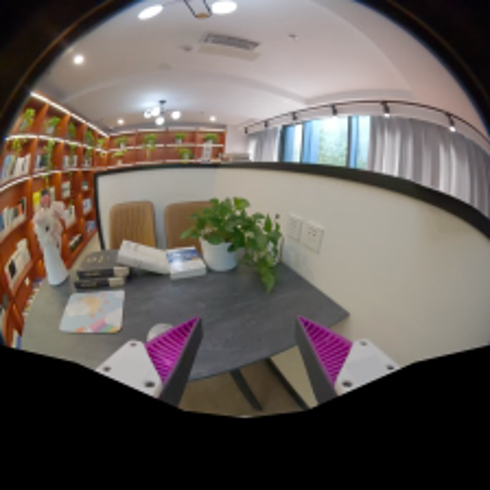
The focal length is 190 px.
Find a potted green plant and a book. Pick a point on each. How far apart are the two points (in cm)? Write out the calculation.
Potted green plant: pixel (224, 228), depth ≈ 62.2 cm
Book: pixel (182, 263), depth ≈ 72.1 cm
Offset across the image ≈ 21.7 cm
Depth offset = 72.1 − 62.2 = 9.9 cm
Distance = √(offset across the image² + depth offset²) = √(21.7² + 9.9²) = 23.9 cm
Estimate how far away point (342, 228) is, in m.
0.544
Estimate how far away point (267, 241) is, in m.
0.626
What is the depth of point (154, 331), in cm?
40.3
